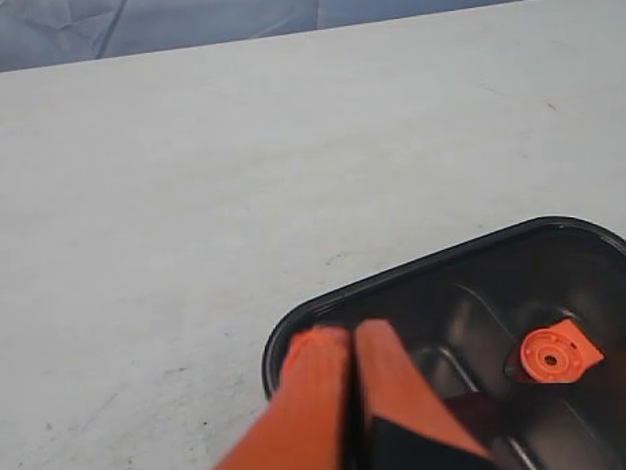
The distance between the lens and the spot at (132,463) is 13.1 inches.
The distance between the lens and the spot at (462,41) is 25.1 inches.
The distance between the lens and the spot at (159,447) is 13.3 inches.
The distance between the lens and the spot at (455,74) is 23.5 inches.
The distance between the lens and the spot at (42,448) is 13.2 inches.
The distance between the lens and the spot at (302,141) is 20.1 inches.
